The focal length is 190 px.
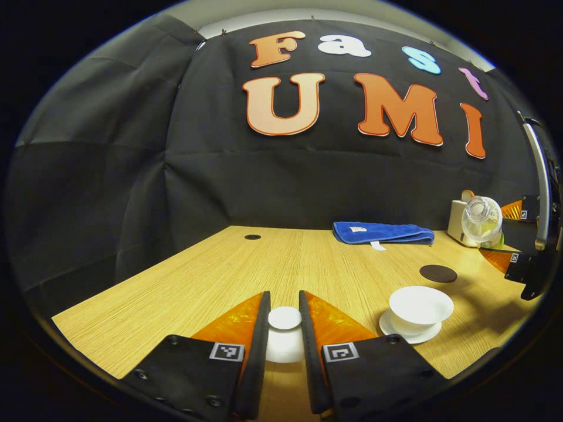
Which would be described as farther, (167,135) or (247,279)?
(167,135)

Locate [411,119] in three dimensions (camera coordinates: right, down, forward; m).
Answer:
(0.488, -0.393, 0.497)

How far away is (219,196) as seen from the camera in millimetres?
729

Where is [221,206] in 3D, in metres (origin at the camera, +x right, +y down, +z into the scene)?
(-0.247, -0.021, 0.743)

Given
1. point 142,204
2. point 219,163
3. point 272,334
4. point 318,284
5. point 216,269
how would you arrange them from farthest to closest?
point 219,163 → point 142,204 → point 216,269 → point 318,284 → point 272,334

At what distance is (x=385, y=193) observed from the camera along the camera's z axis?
624 mm

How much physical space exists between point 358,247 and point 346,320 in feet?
1.571

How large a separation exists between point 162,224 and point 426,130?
1.111 meters

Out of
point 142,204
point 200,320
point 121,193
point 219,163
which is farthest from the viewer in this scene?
point 219,163

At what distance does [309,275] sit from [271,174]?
464 mm

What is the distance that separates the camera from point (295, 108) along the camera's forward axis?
61.2 cm

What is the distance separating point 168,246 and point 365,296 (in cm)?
73.5

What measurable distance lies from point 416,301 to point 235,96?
0.874 m

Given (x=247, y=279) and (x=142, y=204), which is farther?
(x=142, y=204)

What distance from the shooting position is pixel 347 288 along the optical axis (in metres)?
0.299

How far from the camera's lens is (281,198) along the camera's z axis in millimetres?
719

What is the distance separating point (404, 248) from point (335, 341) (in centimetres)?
54.3

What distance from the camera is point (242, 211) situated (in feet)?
2.463

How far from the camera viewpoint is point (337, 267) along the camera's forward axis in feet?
1.298

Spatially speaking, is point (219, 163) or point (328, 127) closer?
point (328, 127)

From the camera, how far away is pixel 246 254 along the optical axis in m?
0.468

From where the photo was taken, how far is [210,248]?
49.0 cm

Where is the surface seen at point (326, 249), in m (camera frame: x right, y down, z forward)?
(0.132, 0.128, 0.522)
